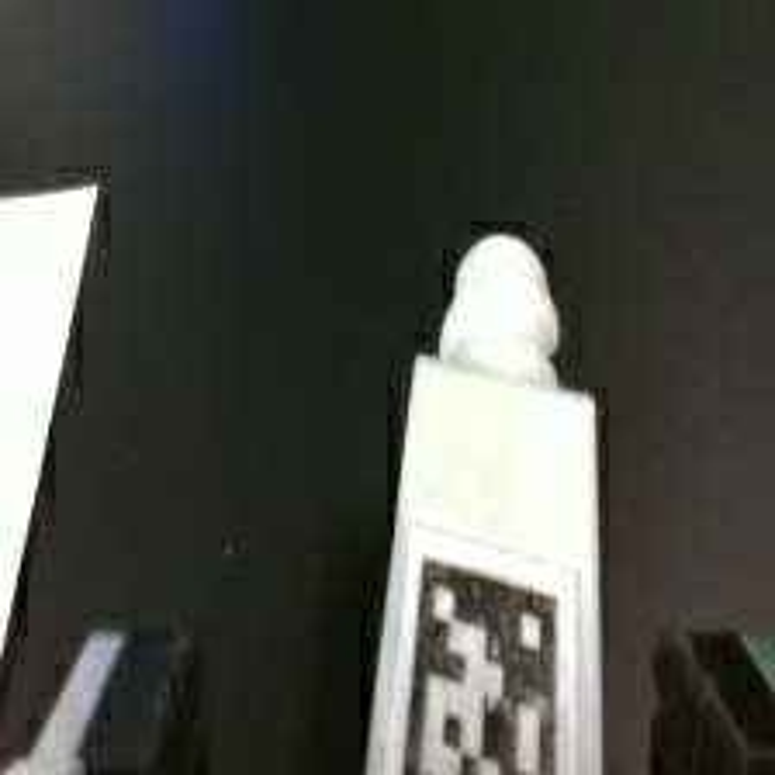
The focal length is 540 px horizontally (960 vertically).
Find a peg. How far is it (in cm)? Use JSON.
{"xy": [506, 306], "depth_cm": 10.6}
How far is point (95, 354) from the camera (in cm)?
13.8
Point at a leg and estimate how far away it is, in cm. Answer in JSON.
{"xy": [496, 520], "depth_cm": 8.5}
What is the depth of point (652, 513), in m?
0.120
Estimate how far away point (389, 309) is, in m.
0.143
